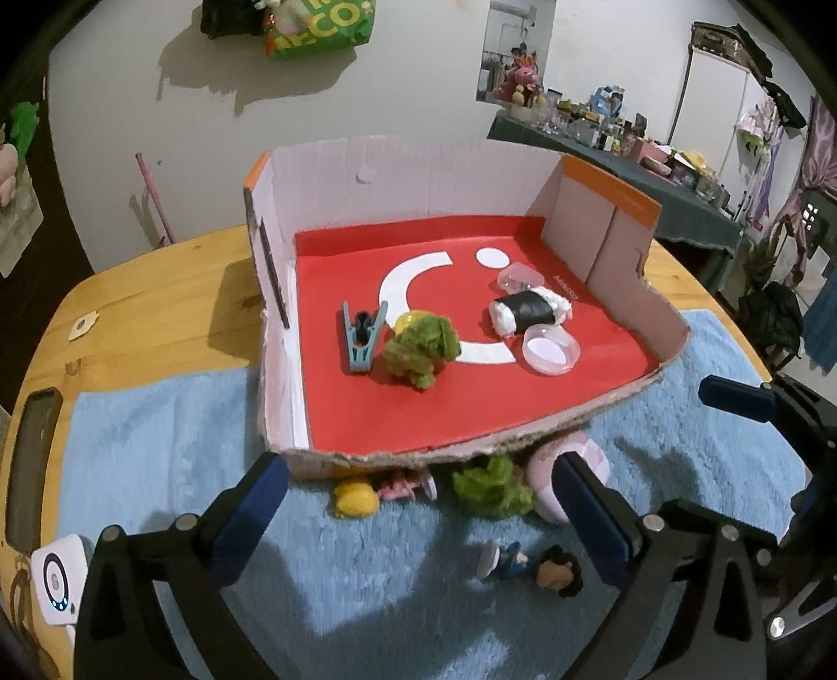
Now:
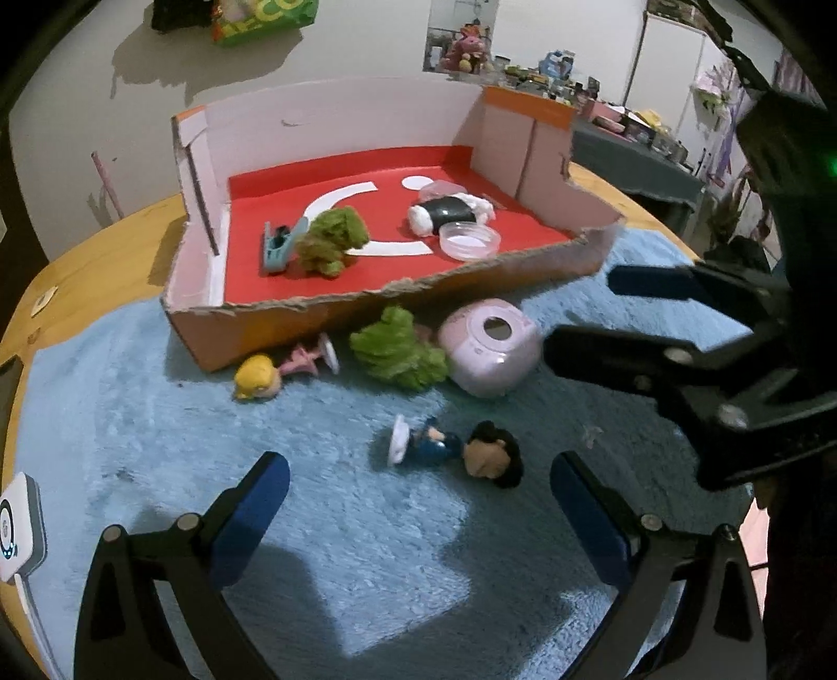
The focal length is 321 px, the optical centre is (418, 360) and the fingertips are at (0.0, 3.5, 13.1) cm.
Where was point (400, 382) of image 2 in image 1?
[491, 514]
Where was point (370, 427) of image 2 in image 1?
[460, 548]
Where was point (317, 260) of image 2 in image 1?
[409, 371]
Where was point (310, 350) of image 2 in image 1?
[411, 480]
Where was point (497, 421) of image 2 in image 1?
[564, 545]
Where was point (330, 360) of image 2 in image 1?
[430, 491]
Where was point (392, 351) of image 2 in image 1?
[491, 496]
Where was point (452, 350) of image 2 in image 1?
[539, 488]
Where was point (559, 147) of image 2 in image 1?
[638, 243]
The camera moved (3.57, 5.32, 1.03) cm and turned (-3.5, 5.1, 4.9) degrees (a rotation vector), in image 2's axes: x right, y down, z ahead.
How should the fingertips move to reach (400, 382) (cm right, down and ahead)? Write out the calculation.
In image 1: (491, 514)
Lens distortion: too large to triangulate
Estimated depth ≈ 13.6 cm
Right of the camera = (x - centre x) × depth / focal length = (400 - 418) × 13.6 / 321 = -0.8 cm
Down from the camera = (y - centre y) × depth / focal length = (382 - 360) × 13.6 / 321 = 0.9 cm
Offset = (right, down, depth) - fingertips = (-0.8, 0.9, 13.6) - (0.0, 3.5, 13.1) = (-0.8, -2.6, 0.5) cm
Is that point where the fingertips would close? no
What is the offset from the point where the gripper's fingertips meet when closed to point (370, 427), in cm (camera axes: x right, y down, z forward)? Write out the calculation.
In image 1: (460, 548)
Lens distortion: too large to triangulate
Estimated depth ≈ 13.2 cm
Right of the camera = (x - centre x) × depth / focal length = (370 - 418) × 13.2 / 321 = -2.0 cm
Down from the camera = (y - centre y) × depth / focal length = (427 - 360) × 13.2 / 321 = 2.8 cm
Offset = (right, down, depth) - fingertips = (-2.0, 2.8, 13.2) - (0.0, 3.5, 13.1) = (-2.0, -0.7, 0.1) cm
Is that point where the fingertips would close? maybe
